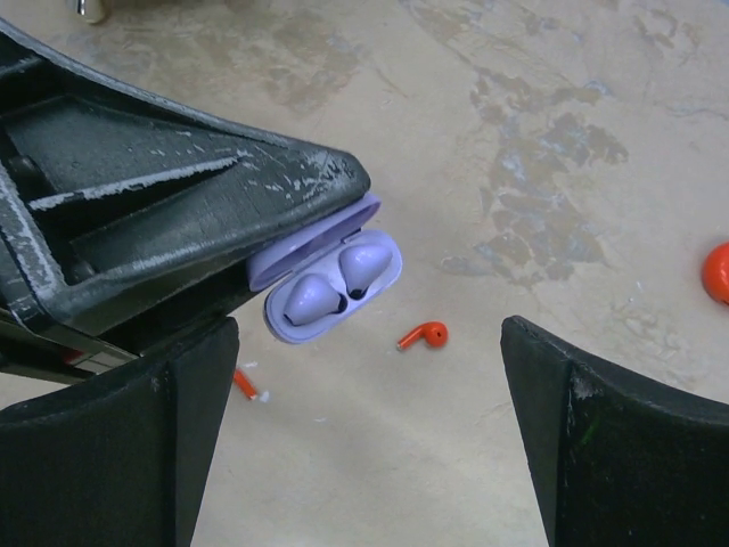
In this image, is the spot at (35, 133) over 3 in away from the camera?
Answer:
yep
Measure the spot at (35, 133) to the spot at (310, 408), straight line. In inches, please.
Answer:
8.3 in
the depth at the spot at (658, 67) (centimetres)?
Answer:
35.5 cm
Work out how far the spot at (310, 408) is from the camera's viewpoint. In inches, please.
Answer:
10.9 in
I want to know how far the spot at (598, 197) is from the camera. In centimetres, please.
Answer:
32.3 cm
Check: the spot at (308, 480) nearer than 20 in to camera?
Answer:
yep
